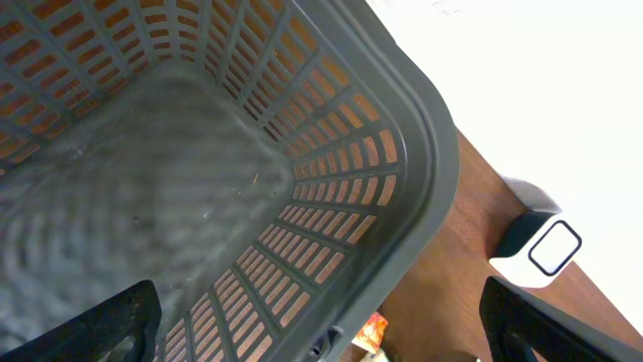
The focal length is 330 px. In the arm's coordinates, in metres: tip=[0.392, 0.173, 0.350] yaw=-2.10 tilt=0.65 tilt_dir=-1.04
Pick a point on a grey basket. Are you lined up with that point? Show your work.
Grey basket: at (246, 182)
Going straight down, the gripper lands at: (227, 232)
Gap right in the picture: about 0.021 m
Gap up in the picture: about 0.065 m
Picture right, in the arm's axes = (cos(yaw), sin(yaw)) = (cos(-2.10), sin(-2.10)) = (-0.505, -0.863)
Picture up, in the arm's axes = (-sin(yaw), cos(yaw)) = (0.863, -0.505)
Move = gap right * picture right + gap up * picture up = 0.021 * (-0.505, -0.863) + 0.065 * (0.863, -0.505) = (0.045, -0.051) m
New position = tip + move = (0.392, 0.173) + (0.045, -0.051) = (0.437, 0.122) m
Length of the move = sqrt(0.045^2 + (-0.051)^2) = 0.068 m
Lined up (within 0.02 m)? 0.068 >= 0.02, so no
